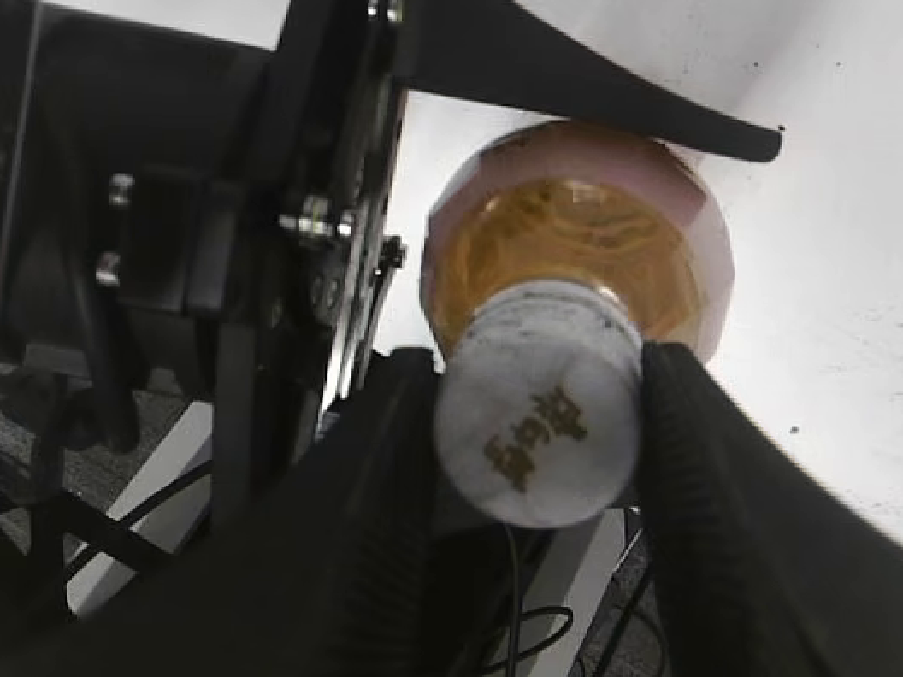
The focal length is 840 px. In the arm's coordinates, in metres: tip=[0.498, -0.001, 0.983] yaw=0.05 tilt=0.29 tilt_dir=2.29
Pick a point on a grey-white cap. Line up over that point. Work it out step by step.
Grey-white cap: at (536, 406)
Spot straight below the gripper: (541, 411)
Offset right in the image ≈ 0.000 m
Offset up in the image ≈ 0.005 m
Image right, in the arm's axes = (cos(yaw), sin(yaw)) = (cos(0.05), sin(0.05)) = (0.999, 0.050)
Image up, in the arm's axes = (-sin(yaw), cos(yaw)) = (-0.050, 0.999)
Move = offset right × image right + offset up × image up = 0.000 × (0.999, 0.050) + 0.005 × (-0.050, 0.999) = (0.000, 0.005) m
New position = tip + move = (0.498, -0.001) + (0.000, 0.005) = (0.498, 0.004) m
Length of the move = √(0.000² + 0.005²) = 0.005 m
Lined up before the move (within 0.02 m)? 0.005 < 0.02, so yes
